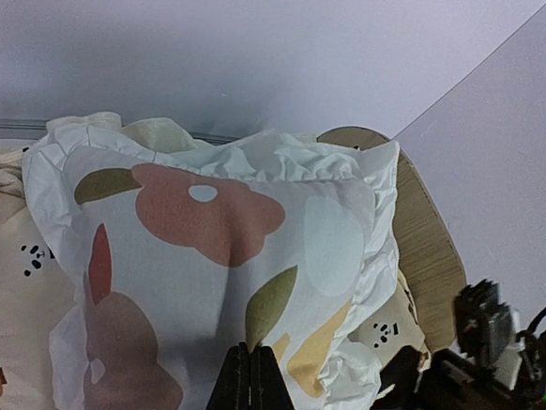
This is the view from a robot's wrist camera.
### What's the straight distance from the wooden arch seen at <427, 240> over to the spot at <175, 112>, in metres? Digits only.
0.448

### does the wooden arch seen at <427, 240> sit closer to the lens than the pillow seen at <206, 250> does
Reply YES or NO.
NO

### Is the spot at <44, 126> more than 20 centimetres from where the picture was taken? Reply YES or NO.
YES

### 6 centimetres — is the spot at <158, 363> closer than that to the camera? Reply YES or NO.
NO

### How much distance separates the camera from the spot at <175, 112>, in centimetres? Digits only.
52.6

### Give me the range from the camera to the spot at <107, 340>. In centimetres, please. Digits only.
11.6

